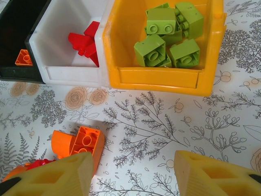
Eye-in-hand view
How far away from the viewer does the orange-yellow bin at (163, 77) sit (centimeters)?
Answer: 17.6
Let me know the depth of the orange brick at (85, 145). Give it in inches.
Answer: 7.7
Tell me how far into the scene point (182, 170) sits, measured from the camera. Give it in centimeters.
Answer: 8.0
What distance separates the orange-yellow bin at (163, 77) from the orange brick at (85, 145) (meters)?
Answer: 0.124
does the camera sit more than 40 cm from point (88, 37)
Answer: no
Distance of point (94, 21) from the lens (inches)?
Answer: 11.5
